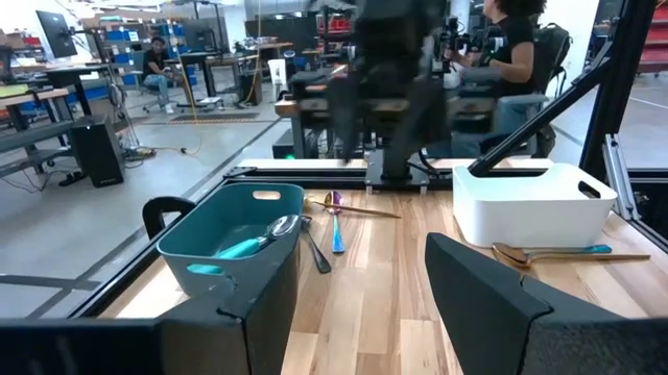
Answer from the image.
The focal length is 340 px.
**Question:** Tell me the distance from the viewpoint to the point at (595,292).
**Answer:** 0.403 meters

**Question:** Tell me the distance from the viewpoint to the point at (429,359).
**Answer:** 0.335 meters

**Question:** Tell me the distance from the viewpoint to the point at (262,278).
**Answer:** 0.072 meters

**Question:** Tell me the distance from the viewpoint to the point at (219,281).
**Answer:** 0.399 meters

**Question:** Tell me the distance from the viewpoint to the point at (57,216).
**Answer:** 2.613 meters

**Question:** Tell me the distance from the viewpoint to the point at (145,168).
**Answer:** 3.483 meters

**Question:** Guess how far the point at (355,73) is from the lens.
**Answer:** 0.301 meters

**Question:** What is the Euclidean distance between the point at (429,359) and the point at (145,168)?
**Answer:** 3.787 meters

